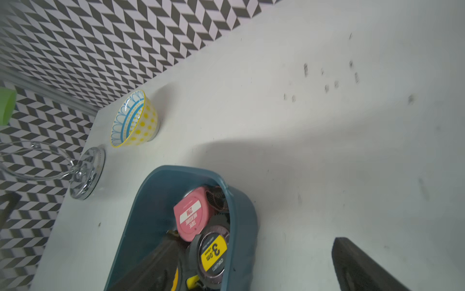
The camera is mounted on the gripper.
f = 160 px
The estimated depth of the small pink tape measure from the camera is 0.204 metres.
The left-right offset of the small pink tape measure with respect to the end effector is 0.064 metres to the left.
